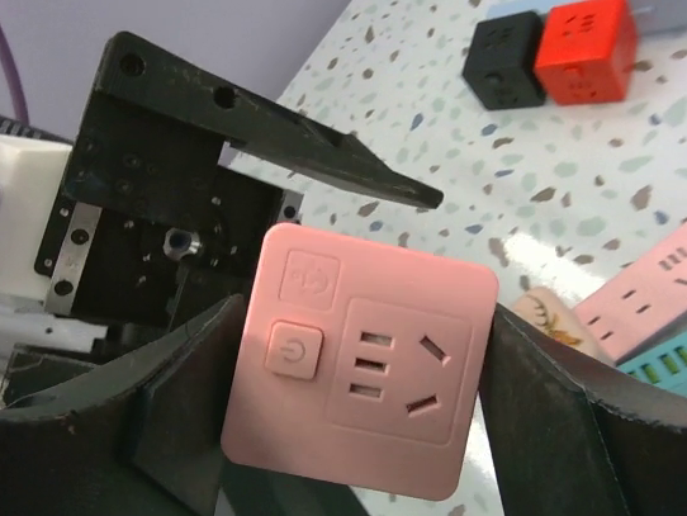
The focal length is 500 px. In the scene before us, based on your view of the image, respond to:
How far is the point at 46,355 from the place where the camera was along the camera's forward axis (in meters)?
0.174

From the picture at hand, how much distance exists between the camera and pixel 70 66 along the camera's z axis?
1.971 feet

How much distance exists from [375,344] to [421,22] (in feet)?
1.860

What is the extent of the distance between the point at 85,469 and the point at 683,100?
0.449m

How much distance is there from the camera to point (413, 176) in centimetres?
50.5

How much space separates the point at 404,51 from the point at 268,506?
51.0 centimetres

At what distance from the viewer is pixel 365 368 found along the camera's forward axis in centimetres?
11.6

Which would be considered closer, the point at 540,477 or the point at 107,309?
the point at 540,477

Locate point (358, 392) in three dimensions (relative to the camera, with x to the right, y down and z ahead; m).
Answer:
(0.003, 0.031, 0.116)

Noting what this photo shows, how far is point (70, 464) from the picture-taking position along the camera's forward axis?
6.5cm

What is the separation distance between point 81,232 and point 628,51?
1.348ft

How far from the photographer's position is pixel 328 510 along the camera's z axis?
0.422 meters

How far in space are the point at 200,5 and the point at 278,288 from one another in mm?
646

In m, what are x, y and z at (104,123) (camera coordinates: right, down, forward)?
(-0.084, -0.047, 0.176)

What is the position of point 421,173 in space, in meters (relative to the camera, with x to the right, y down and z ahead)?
(0.079, -0.086, 0.502)

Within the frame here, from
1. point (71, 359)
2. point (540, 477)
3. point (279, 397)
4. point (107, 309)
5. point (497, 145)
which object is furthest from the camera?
point (497, 145)

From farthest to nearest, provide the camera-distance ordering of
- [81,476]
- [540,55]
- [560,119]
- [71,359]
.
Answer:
[560,119]
[540,55]
[71,359]
[81,476]

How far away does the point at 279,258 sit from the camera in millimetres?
117

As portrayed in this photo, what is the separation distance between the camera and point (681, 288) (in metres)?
0.299

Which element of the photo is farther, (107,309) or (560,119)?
(560,119)

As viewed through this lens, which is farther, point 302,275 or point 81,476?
point 302,275

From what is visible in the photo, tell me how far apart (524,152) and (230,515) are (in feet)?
1.429

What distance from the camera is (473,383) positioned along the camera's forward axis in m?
0.116
